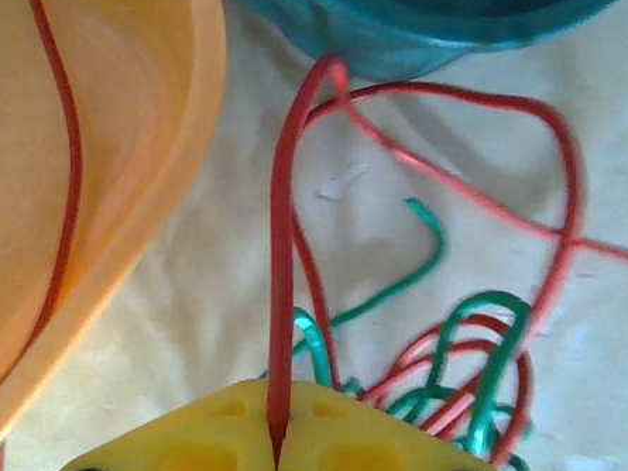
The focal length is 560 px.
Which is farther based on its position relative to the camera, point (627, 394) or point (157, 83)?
point (627, 394)

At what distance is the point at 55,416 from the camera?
153mm

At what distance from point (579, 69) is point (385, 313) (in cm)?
10.0

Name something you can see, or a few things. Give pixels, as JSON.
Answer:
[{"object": "thin red wire", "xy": [281, 262]}]

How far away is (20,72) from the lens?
14.9cm

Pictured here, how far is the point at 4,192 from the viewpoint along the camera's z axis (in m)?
0.148

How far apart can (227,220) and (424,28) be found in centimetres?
8.2

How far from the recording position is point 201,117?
0.318ft

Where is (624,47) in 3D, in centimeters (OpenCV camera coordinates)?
(10.0, -6.1, 18.3)

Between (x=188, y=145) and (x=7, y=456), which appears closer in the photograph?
(x=188, y=145)

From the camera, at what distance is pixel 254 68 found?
16.4 centimetres

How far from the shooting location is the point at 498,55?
0.577 ft

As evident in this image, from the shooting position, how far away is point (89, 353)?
0.155m

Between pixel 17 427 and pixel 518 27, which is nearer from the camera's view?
pixel 518 27

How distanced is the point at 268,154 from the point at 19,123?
72 millimetres

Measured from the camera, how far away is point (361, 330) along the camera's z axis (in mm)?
167

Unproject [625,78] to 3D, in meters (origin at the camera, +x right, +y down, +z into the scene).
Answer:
(0.100, -0.051, 0.182)

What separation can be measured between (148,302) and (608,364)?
0.141 m
